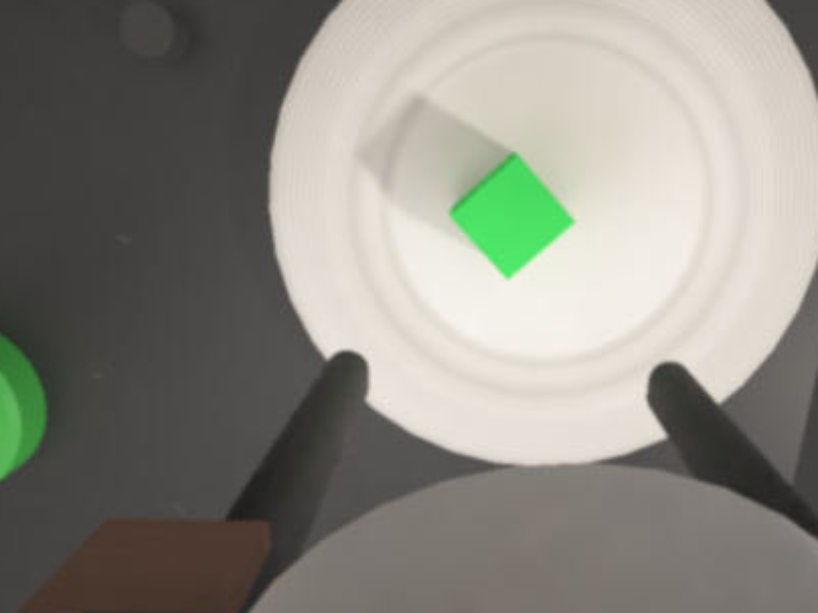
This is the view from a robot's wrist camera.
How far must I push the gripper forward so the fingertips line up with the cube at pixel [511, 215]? 10.6 centimetres.
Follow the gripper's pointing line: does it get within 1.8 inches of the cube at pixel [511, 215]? Yes.
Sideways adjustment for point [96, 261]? Left by 19.0 centimetres.
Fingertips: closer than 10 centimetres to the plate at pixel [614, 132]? No.
